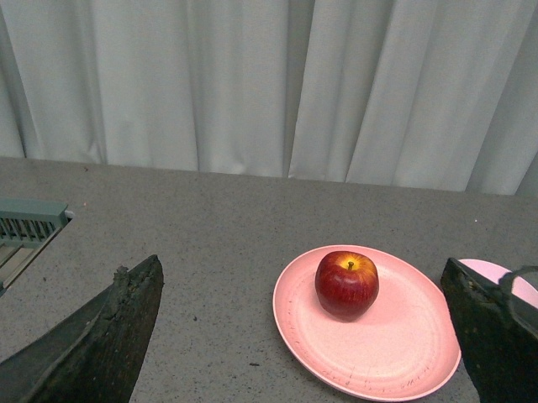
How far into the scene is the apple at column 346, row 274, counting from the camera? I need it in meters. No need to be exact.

0.40 meters

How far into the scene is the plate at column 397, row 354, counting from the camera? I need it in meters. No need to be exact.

0.39 meters

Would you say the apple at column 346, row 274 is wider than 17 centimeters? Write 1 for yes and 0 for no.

0

